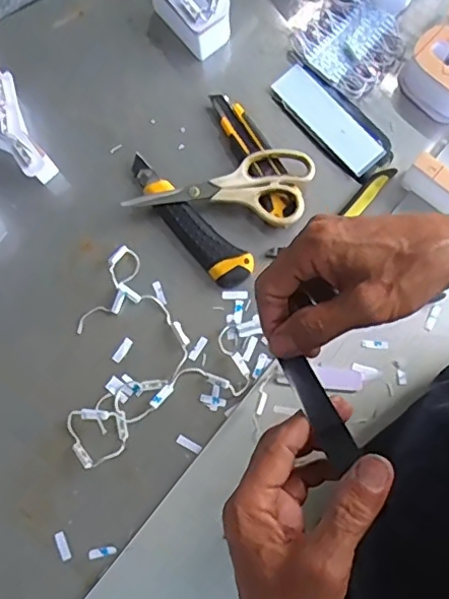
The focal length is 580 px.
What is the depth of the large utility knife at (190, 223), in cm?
58.7
